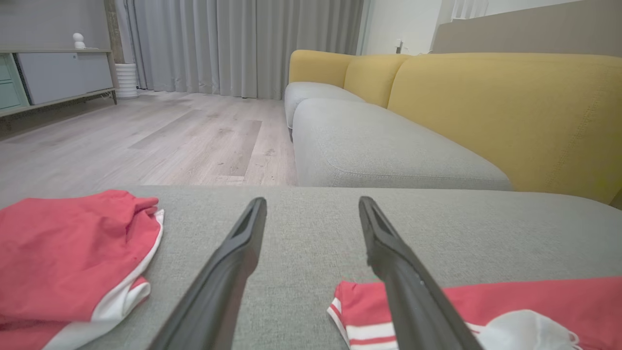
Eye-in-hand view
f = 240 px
How far is pixel x=386, y=49 from me, looking through this camera?
(1) 4198 millimeters
(2) 2339 millimeters
2
How far is pixel x=383, y=111 from me, looking through this camera?
(1) 1263 millimeters
(2) 301 millimeters
(3) 783 millimeters
(4) 485 millimeters
1
How far is pixel x=492, y=84 from me, looking through this camera?
(1) 1854 millimeters
(2) 1209 millimeters
(3) 788 millimeters
(4) 514 millimeters
3
How far is pixel x=153, y=244 from me, looking through this camera?
(1) 231 millimeters
(2) 114 millimeters
1
How far is pixel x=333, y=124 from me, looking through this camera?
(1) 878 millimeters
(2) 491 millimeters
(3) 1571 millimeters
1
How far is pixel x=75, y=23 from me, looking through this camera?
(1) 2948 millimeters
(2) 1413 millimeters
(3) 2041 millimeters
3
Find the distance between pixel x=542, y=72 and the camera.
(1) 308 millimeters
(2) 643 millimeters
(3) 1341 millimeters
(4) 148 millimeters
2
What's the spatial distance between pixel x=153, y=244 and pixel x=75, y=23?
(1) 3142 millimeters
(2) 5355 millimeters
(3) 9128 millimeters
(4) 1843 millimeters
1
